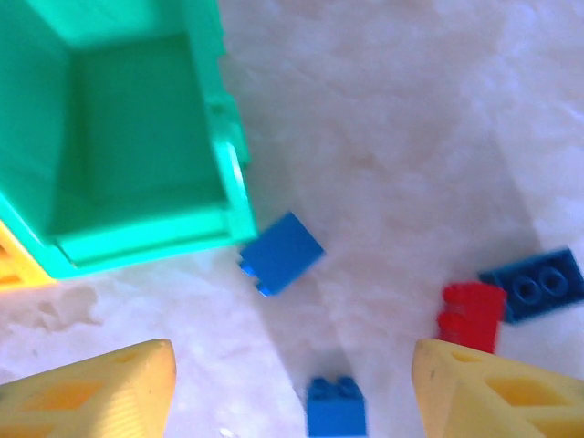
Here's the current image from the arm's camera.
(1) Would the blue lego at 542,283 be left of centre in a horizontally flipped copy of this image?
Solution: yes
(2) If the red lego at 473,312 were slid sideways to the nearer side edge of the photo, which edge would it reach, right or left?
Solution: right
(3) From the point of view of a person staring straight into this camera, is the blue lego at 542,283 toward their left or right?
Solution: left
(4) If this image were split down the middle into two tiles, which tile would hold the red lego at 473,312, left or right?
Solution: right
